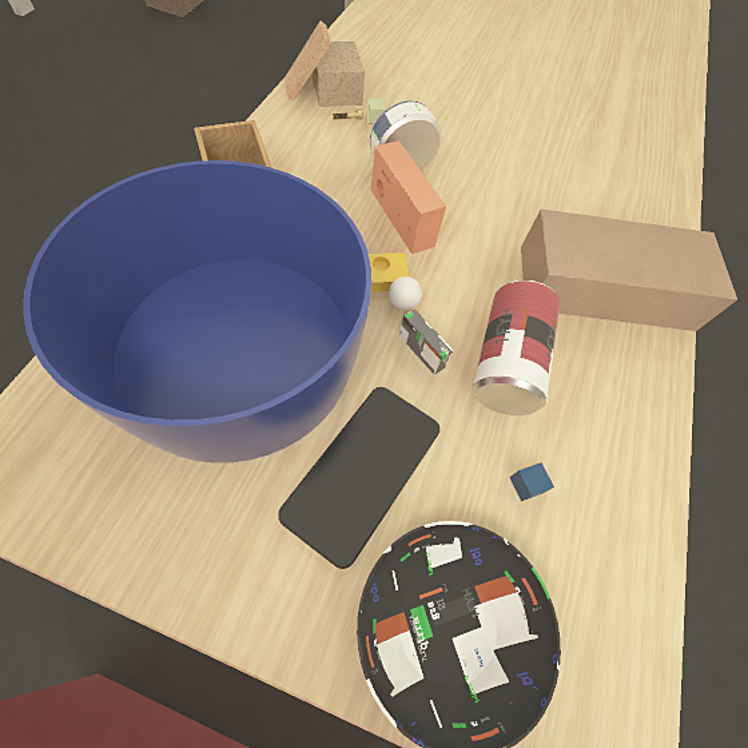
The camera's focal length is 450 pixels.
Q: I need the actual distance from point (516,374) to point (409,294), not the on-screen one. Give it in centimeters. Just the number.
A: 14.1
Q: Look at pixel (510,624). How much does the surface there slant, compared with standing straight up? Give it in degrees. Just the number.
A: 53
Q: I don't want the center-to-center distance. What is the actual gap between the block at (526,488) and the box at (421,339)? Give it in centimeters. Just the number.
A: 12.1
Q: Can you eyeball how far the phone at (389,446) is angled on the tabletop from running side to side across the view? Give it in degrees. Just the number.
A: 55
